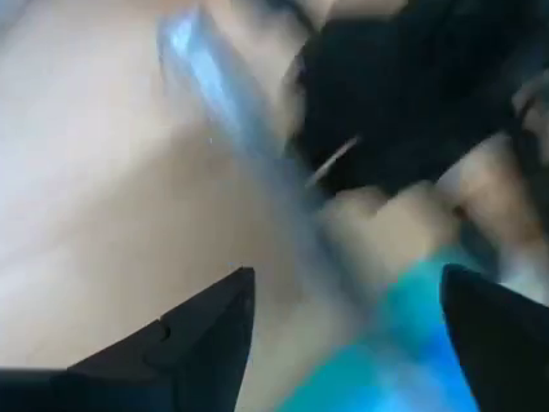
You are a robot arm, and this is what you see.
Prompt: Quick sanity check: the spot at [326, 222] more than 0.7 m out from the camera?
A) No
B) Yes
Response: A)

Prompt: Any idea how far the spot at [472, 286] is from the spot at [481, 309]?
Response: 0.006 m.

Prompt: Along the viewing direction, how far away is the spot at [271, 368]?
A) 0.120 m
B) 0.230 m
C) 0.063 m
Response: B)

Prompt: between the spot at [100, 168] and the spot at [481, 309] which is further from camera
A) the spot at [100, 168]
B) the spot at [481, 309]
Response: A)

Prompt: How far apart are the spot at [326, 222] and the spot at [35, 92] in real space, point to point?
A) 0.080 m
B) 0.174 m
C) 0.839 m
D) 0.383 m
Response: B)

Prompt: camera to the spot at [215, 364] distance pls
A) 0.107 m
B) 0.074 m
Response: B)

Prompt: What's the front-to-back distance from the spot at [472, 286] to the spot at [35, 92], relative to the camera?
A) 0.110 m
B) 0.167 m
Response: A)

